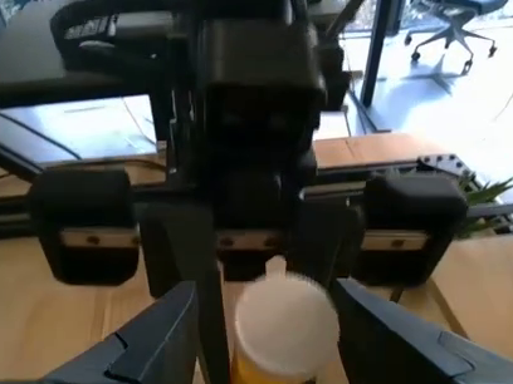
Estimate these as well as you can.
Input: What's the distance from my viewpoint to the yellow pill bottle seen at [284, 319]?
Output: Estimated at 0.103 m.
